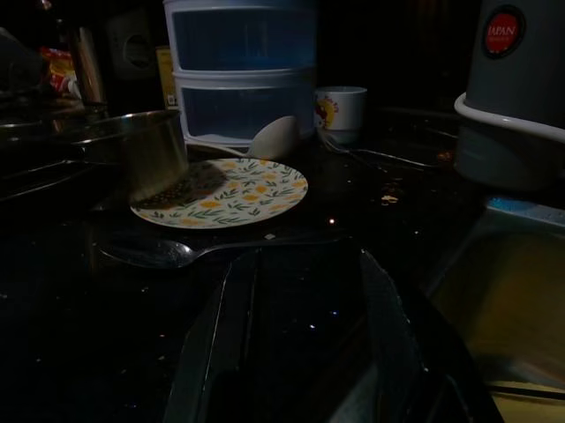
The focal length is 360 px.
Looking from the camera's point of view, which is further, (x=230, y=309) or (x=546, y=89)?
(x=546, y=89)

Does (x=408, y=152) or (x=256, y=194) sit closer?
(x=256, y=194)

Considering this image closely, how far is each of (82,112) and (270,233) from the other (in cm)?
58.9

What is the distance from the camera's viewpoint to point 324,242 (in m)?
0.292

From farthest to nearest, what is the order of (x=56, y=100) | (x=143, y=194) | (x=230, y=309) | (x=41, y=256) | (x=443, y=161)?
1. (x=56, y=100)
2. (x=443, y=161)
3. (x=143, y=194)
4. (x=41, y=256)
5. (x=230, y=309)

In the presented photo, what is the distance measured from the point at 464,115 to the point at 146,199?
0.350 meters

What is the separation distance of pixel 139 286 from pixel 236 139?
33.6cm

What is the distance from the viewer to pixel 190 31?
1.702ft

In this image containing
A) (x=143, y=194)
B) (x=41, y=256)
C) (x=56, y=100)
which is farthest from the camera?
(x=56, y=100)

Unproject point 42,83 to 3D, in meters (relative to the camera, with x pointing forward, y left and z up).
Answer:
(0.915, 0.602, 0.304)

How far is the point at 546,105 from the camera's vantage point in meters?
0.341

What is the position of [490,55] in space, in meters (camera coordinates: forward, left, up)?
(0.360, -0.213, 0.149)

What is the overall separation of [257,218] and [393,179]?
187 millimetres

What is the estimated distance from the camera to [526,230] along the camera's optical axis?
0.338 meters

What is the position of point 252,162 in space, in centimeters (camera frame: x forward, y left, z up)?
(46.6, 3.5, 5.2)

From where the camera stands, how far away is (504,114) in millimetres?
361

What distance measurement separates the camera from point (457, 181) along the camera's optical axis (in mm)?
411

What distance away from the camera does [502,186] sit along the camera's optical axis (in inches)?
15.34

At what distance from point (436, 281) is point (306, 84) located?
0.363 meters

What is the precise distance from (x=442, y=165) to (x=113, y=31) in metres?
0.629

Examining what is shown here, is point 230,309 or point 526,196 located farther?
point 526,196

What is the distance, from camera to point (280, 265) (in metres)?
0.264

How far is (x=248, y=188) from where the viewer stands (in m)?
0.400
